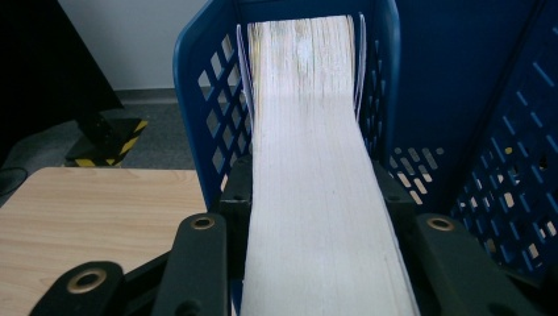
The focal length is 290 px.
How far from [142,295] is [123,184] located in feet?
1.443

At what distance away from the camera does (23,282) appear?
0.360 metres

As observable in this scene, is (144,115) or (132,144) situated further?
(144,115)

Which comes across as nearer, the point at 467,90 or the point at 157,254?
the point at 467,90

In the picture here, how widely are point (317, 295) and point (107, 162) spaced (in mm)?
1585

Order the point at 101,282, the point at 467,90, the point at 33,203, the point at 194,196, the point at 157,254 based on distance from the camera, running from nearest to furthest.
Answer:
1. the point at 101,282
2. the point at 467,90
3. the point at 157,254
4. the point at 194,196
5. the point at 33,203

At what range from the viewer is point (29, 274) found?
0.366 meters

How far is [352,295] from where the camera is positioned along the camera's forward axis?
63 millimetres

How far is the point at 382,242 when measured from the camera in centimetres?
7.0

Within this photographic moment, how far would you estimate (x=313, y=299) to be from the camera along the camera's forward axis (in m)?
0.062

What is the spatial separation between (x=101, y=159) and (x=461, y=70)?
1.584 metres

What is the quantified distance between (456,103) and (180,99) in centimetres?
18.2

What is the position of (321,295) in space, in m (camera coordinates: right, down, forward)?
(0.010, 0.030, 0.063)

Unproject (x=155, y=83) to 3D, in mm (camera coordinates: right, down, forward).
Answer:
(-695, -423, 1622)

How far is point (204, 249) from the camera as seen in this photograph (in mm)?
61

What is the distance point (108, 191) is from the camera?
0.444 m

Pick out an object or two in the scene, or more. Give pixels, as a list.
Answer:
- thick book [316, 163]

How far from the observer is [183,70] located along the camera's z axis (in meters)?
0.118
